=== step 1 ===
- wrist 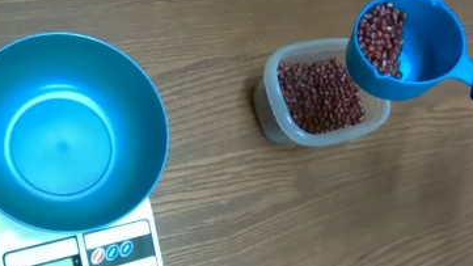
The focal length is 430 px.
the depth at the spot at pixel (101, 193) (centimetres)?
About 38.0 cm from the camera.
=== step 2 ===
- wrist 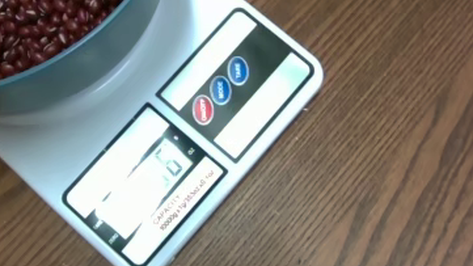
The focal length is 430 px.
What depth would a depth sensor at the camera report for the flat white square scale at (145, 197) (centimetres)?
About 21.1 cm.
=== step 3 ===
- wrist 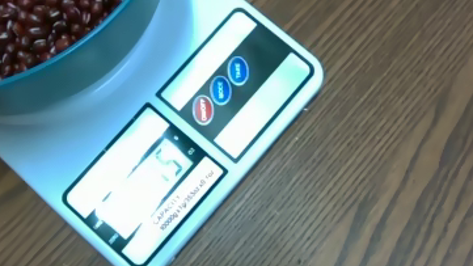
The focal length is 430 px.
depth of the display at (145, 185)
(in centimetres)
Maybe 21.2 cm.
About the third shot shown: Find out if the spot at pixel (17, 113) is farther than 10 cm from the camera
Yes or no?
yes
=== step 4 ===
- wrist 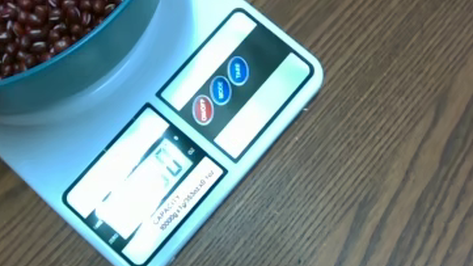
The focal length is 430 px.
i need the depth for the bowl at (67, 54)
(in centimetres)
Approximately 14.1 cm.
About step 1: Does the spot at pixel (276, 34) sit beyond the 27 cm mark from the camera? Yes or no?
yes
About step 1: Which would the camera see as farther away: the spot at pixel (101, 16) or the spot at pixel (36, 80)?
My answer is the spot at pixel (101, 16).
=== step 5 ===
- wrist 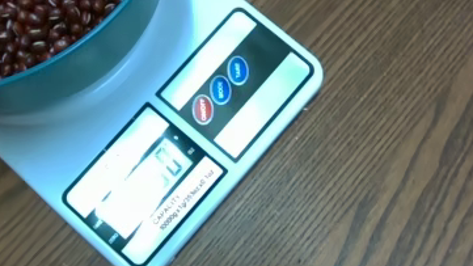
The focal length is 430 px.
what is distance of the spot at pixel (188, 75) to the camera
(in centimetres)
The spot at pixel (188, 75) sits about 22.9 cm away.
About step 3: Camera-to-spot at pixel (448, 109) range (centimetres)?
Somewhere near 25.2 cm.
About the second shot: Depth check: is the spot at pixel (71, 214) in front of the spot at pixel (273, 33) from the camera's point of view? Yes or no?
yes
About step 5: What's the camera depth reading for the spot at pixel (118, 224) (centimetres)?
Somewhere near 20.6 cm.
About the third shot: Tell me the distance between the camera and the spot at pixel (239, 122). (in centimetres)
Roughly 22.7 cm from the viewpoint.
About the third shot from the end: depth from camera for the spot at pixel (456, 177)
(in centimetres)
It's 24.0 cm away.
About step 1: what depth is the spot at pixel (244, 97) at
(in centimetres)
53.7 cm or so.
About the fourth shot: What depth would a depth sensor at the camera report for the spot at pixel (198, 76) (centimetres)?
Roughly 22.9 cm from the viewpoint.
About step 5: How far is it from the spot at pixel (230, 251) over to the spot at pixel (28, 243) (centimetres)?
Approximately 11.1 cm.
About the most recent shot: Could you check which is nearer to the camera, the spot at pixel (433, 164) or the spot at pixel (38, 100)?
The spot at pixel (38, 100), it seems.
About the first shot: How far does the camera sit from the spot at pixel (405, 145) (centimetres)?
64.4 cm or so.
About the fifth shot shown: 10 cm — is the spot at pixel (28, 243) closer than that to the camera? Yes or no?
no
